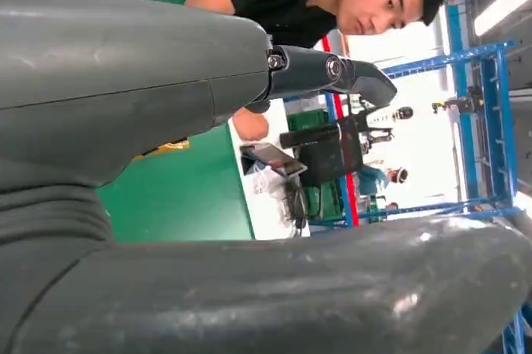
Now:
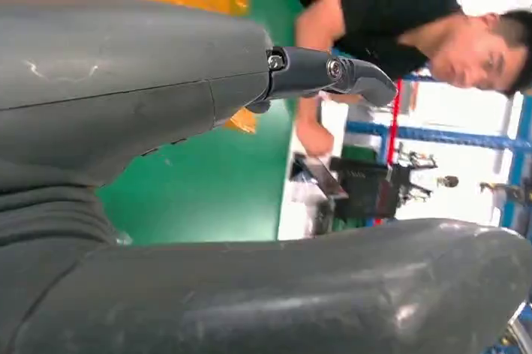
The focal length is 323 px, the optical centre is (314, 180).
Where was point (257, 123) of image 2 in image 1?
hidden
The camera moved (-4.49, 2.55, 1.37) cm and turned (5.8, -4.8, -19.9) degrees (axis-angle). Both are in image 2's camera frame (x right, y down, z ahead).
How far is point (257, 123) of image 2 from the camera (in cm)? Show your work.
In image 1: hidden, so can't triangulate
Estimated depth ≈ 67.9 cm
